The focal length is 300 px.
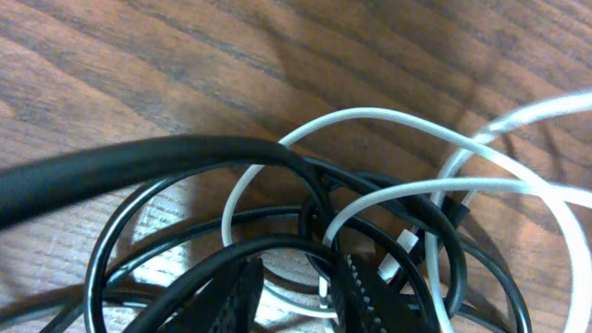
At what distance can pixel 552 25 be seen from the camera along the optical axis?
106 mm

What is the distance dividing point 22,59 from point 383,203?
0.389ft

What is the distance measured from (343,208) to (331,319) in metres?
0.041

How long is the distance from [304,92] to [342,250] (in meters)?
0.057

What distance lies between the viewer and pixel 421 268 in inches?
4.27

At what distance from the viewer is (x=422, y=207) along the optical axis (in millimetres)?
97

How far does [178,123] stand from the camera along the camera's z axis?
0.095m

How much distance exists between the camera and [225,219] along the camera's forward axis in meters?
0.096

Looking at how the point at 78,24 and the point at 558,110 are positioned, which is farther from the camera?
the point at 558,110

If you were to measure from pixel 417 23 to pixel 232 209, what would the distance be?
87mm

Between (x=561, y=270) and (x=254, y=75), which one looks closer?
(x=254, y=75)

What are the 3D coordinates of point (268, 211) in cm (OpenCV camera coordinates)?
(-1.0, 1.5, 9.9)

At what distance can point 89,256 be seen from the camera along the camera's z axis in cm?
9.7

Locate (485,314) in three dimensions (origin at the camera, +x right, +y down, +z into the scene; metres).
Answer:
(0.074, 0.059, 0.117)

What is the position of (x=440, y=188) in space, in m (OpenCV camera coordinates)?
(0.048, 0.007, 0.100)

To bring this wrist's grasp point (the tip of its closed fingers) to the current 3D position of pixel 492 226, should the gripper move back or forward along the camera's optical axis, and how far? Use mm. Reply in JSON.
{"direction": "forward", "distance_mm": 18}

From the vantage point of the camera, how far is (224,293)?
7.0 centimetres

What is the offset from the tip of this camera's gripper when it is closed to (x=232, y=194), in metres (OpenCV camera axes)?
(-0.020, -0.025, 0.001)

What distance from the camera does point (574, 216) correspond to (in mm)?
116

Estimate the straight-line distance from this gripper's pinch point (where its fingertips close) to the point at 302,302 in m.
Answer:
0.019

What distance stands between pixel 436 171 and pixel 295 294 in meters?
0.067

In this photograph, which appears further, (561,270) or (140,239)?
(561,270)

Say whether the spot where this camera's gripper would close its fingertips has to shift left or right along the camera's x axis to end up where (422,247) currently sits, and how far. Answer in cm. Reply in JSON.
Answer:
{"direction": "right", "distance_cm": 4.5}

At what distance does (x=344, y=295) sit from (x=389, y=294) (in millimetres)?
17

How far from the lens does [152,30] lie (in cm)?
9.1
